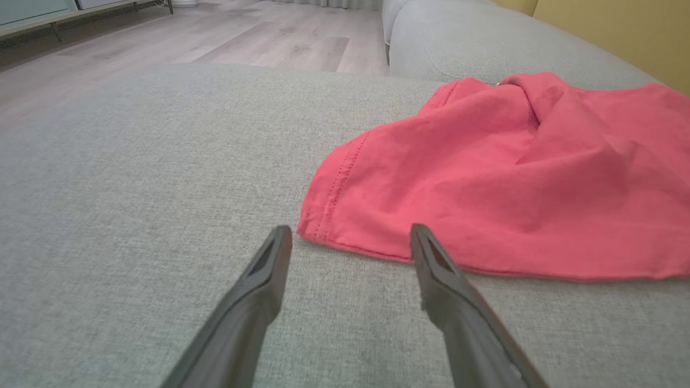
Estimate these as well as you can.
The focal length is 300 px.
Question: Depth-wise, which is further back, the surface at (x=598, y=362) or the surface at (x=231, y=304)?
Answer: surface at (x=598, y=362)

Question: Depth of the surface at (x=424, y=98) from the viewer? Measure in meters.
Answer: 0.310

Question: From where the camera is, is the surface at (x=117, y=279) the more distant one compared to the surface at (x=247, y=322)?
Answer: Yes

Question: So which is further, the surface at (x=136, y=228) or the surface at (x=223, y=4)?
Answer: surface at (x=223, y=4)

Question: How far does the surface at (x=223, y=4) sit from the surface at (x=136, y=228)? Measure in meters.
Answer: 3.484

Question: Measure how far the surface at (x=424, y=98) and the surface at (x=231, y=304) are from each other. Measure in meters.
Answer: 0.291

Question: Estimate the real-world distance between the surface at (x=598, y=362) and the surface at (x=247, y=322). Measure in meters.
Answer: 0.145

